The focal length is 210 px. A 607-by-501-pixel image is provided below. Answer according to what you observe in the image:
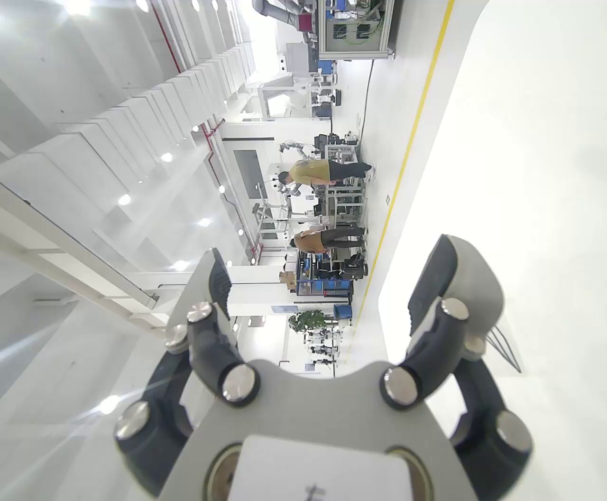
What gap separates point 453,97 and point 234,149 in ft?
24.133

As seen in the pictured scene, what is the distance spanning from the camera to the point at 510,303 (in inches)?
11.43

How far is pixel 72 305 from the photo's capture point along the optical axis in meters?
3.355

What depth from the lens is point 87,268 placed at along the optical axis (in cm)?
298.3

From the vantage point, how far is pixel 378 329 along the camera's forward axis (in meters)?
3.409

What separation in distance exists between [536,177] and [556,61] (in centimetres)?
12.3

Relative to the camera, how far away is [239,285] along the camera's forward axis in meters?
6.275

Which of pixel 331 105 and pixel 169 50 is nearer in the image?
pixel 169 50

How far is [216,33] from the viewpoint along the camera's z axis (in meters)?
5.412

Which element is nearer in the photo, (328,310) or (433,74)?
(433,74)

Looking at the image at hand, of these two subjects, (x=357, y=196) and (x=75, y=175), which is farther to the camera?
(x=357, y=196)

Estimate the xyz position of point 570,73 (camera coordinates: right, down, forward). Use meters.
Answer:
(0.255, -0.165, 0.214)

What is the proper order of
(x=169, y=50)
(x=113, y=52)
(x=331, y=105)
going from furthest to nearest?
(x=331, y=105), (x=169, y=50), (x=113, y=52)

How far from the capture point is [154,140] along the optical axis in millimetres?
3814

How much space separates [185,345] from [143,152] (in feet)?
15.940

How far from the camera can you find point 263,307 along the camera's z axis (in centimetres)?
606.1

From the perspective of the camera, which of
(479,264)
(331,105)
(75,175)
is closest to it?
(479,264)

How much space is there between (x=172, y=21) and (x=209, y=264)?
704.6 centimetres

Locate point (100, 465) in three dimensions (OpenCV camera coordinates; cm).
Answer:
(-361.9, 377.1, 338.2)

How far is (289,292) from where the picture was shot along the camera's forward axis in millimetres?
6098

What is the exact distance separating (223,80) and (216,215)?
140.46 inches

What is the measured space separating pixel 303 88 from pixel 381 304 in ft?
22.289

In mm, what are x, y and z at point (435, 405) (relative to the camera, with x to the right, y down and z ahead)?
(262, 398, 490)
